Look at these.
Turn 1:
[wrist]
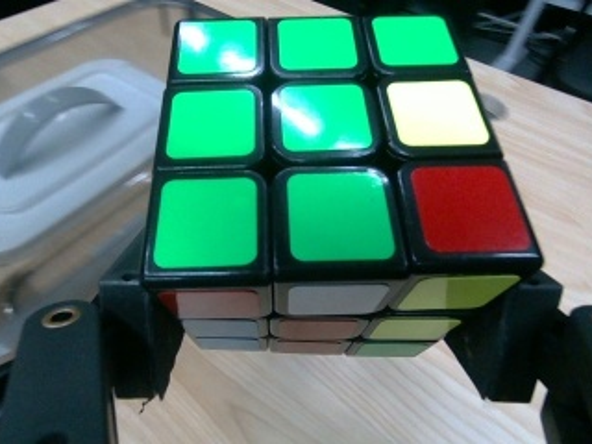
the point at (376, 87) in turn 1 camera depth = 6.5 cm
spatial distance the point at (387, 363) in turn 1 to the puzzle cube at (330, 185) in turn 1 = 22.2 cm
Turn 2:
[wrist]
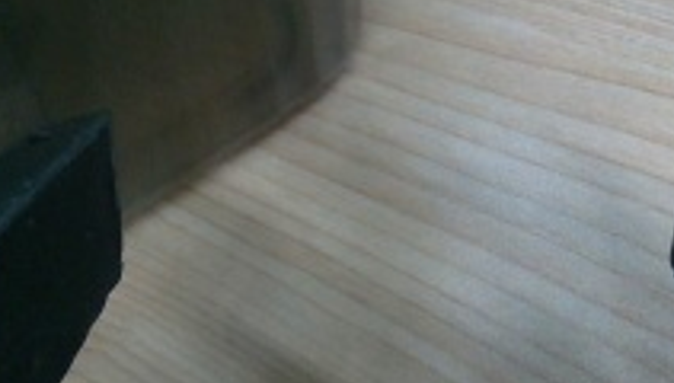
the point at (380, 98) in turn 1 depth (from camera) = 6.4 cm
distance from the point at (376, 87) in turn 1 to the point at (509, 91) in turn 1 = 46.7 cm
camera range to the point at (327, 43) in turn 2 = 15.8 cm
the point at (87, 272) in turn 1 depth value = 27.3 cm
